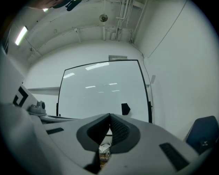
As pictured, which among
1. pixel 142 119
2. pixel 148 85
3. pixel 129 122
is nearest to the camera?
pixel 129 122

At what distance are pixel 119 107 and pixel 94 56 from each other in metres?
1.19

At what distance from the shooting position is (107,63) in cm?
66.9

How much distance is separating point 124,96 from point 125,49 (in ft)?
4.66

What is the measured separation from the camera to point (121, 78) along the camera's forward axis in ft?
1.93

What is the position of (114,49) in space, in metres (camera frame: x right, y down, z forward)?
(0.141, -1.037, 1.230)

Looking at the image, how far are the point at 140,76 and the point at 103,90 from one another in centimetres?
47.6

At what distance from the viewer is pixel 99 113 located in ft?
1.63

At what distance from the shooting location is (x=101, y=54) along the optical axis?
1.13 metres

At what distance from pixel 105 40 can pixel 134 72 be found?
159.6cm

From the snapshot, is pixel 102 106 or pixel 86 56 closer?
pixel 102 106

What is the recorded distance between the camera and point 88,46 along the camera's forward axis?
48.55 inches

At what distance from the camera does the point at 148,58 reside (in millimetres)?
1030

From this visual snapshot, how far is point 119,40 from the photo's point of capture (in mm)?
1417

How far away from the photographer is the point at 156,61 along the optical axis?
810mm

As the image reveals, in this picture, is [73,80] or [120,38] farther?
[120,38]

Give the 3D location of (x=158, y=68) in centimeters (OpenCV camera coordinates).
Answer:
(99.8, -38.8, 81.0)

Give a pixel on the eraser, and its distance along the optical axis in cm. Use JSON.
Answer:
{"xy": [126, 109], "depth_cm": 45.5}
